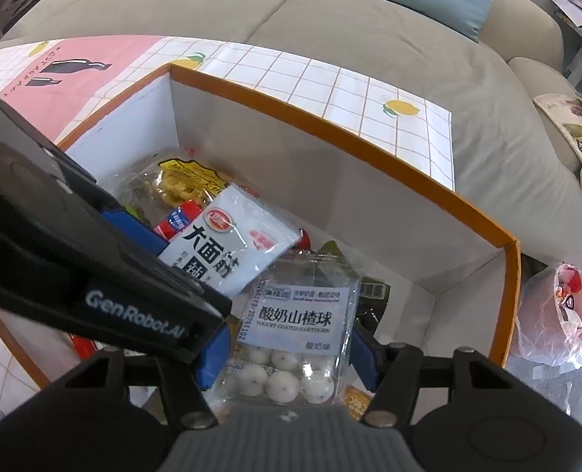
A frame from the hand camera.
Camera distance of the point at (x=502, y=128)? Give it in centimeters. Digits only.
48.4
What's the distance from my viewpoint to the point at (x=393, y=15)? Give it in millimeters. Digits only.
620
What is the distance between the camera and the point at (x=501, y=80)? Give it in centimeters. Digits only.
55.4
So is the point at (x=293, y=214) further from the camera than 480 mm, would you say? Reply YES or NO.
NO.
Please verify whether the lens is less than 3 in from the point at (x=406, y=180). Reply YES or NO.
NO.
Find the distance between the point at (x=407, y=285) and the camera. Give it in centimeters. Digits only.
26.5
